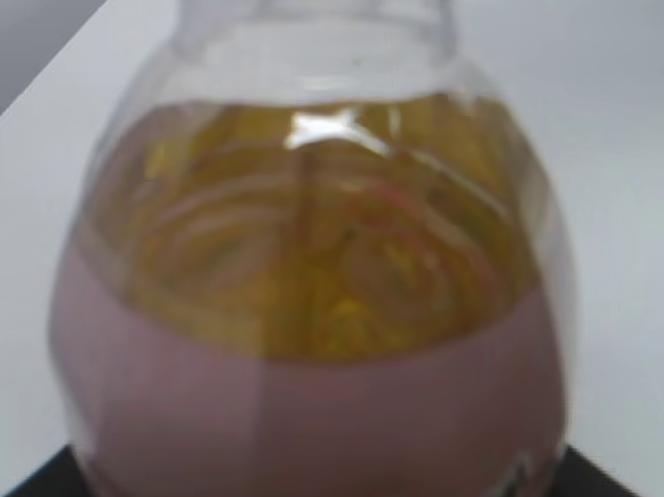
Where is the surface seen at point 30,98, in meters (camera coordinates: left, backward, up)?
(0.225, -0.490, 0.112)

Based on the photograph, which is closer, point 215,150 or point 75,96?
point 215,150

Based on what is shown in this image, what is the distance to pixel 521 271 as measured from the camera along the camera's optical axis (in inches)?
11.52

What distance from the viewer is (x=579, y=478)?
8.8 cm

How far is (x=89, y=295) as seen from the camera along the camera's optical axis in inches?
13.28

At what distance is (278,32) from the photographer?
424 millimetres

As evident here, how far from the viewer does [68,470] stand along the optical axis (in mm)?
88

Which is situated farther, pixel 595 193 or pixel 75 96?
pixel 75 96

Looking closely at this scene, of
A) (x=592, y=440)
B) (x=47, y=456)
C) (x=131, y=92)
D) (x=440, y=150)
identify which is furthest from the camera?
(x=131, y=92)

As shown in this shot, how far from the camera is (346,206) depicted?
1.083ft

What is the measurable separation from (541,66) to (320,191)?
0.135m

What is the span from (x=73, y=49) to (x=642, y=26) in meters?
0.401

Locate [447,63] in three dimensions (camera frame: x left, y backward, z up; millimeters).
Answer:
(-65, -380, 104)

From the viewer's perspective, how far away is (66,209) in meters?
0.393

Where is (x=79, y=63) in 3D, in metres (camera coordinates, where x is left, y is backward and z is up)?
(0.193, -0.502, 0.142)

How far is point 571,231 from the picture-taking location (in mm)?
290

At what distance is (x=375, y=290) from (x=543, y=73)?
0.151 meters

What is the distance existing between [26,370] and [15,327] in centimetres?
3.2

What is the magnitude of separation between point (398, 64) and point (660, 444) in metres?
0.244

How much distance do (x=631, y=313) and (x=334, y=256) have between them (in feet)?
0.408

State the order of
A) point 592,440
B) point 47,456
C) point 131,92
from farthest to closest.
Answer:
point 131,92 > point 47,456 > point 592,440

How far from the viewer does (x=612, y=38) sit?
35.4 centimetres

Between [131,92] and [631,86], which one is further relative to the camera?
[131,92]
